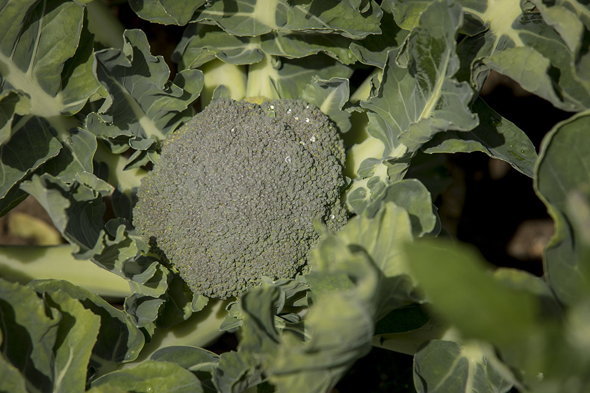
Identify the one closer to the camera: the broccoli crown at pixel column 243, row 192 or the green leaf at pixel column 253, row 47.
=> the broccoli crown
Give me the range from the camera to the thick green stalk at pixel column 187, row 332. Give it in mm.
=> 479 mm
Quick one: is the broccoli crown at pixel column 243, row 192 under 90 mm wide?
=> no
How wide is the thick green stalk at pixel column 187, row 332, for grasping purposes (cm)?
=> 2.3 cm
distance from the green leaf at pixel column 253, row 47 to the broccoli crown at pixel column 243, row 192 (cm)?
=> 13.3 cm
